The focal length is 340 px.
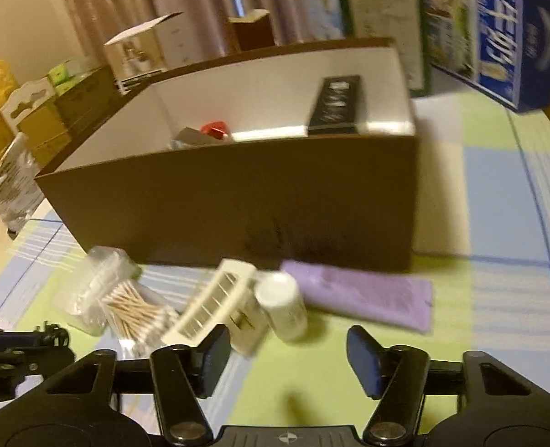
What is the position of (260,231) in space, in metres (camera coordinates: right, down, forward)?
(-0.011, 0.006, 0.249)

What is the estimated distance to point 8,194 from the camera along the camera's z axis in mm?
963

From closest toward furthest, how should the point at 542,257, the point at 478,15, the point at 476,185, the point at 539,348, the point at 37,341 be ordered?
1. the point at 539,348
2. the point at 37,341
3. the point at 542,257
4. the point at 476,185
5. the point at 478,15

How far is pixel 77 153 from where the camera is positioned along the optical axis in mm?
331

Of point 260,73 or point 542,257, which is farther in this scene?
point 260,73

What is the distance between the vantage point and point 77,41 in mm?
1544

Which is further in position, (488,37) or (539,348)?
(488,37)

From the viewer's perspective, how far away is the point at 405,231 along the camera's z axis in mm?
214

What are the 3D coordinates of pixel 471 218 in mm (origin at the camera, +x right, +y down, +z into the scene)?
(173, -7, 266)

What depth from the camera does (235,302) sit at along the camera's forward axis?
23.1 centimetres

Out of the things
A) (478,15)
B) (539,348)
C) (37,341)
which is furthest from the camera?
(478,15)

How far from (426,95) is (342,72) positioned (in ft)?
0.527

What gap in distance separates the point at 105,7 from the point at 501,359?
207.1 centimetres

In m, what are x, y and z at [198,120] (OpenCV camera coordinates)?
(-0.113, -0.152, 0.478)

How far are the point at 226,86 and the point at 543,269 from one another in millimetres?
416

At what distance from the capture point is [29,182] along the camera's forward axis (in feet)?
3.325

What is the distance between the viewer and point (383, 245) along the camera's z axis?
0.229m

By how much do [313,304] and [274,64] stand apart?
30.3 centimetres

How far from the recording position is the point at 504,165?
306 mm

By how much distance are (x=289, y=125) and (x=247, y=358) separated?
1.057 feet

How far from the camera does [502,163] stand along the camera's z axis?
309 millimetres

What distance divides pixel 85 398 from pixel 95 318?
0.794 ft

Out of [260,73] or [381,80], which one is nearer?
[381,80]
